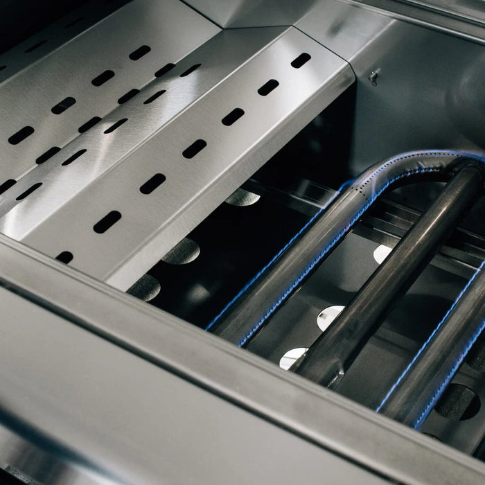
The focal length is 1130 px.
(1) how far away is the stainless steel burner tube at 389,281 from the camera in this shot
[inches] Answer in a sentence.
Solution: The stainless steel burner tube at 389,281 appears at a camera distance of 36.7 in.
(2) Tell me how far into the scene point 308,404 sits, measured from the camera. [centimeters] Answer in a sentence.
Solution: From the viewpoint of this photo, point 308,404 is 64.6 cm away.
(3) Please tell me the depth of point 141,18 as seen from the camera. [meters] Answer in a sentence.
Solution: Point 141,18 appears at a camera distance of 1.083 m.
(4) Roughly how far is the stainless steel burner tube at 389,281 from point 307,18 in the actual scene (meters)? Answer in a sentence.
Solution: Point 307,18 lies at a distance from the stainless steel burner tube at 389,281 of about 0.273 m.
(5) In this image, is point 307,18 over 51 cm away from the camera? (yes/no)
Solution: yes
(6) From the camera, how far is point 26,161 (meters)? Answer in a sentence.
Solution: From where the picture was taken, point 26,161 is about 0.986 m away.
